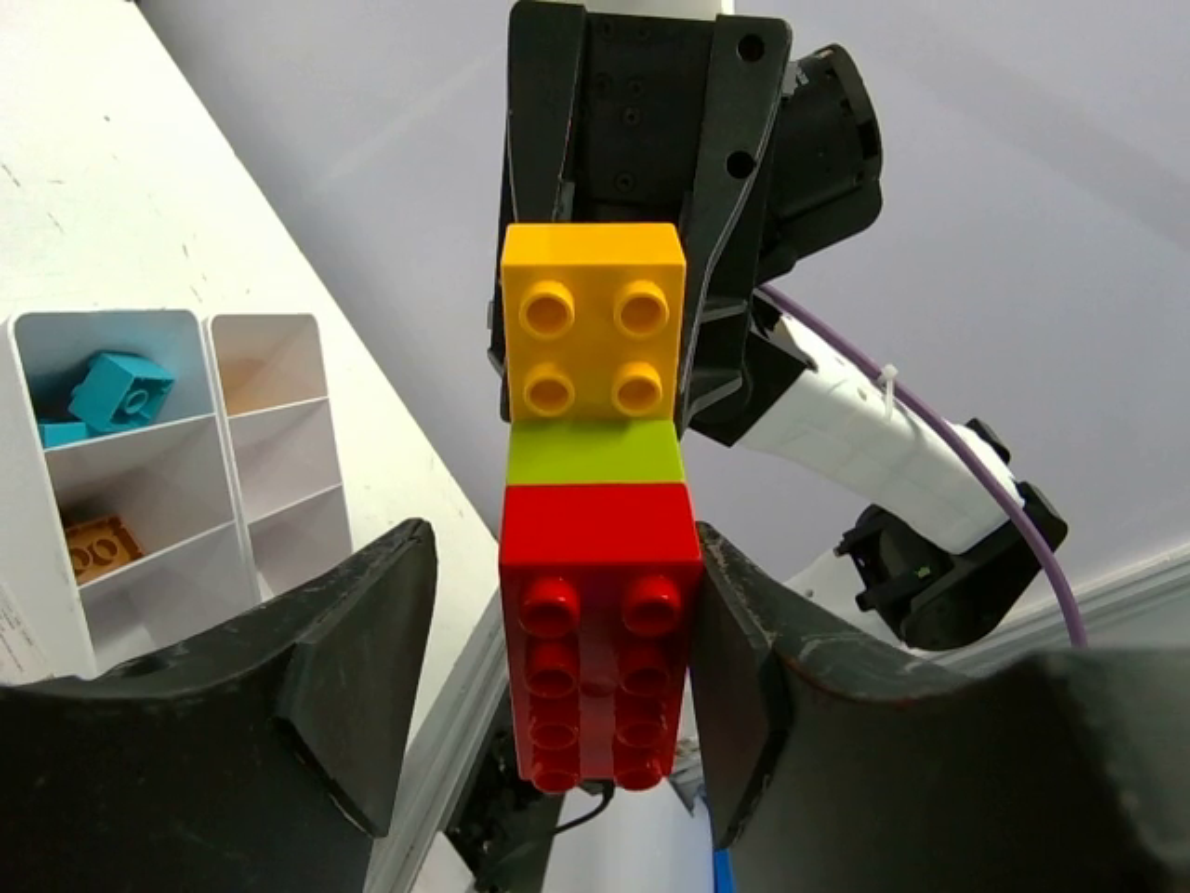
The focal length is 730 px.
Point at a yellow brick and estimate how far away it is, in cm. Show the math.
Position in the image: (592, 289)
Edge pixels: (594, 224), (594, 419)
Span in the image = 419 - 224 = 195 px
True span ~ 3.6 cm
Distance from the camera = focal length * true span / span in the image = 730 * 3.6 / 195 = 13.5 cm
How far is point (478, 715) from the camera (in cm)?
61.0
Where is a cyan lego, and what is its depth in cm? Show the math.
Position in the image: (121, 395)
Edge pixels: (87, 375), (154, 414)
Span in the image = sqrt((154 - 87)**2 + (414 - 375)**2) = 78 px
True span ~ 3.7 cm
Distance from the camera = focal length * true span / span in the image = 730 * 3.7 / 78 = 34.6 cm
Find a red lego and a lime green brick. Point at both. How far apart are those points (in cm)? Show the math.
Red lego: at (601, 559), depth ~ 11.4 cm
Lime green brick: at (547, 451), depth ~ 13.3 cm
Difference across the image ~ 1.9 cm
Depth difference = 13.3 - 11.4 = 1.9 cm
Distance = sqrt(difference across the image**2 + depth difference**2) = sqrt(1.9**2 + 1.9**2) = 2.7 cm
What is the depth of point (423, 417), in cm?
83.8
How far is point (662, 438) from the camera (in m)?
0.13
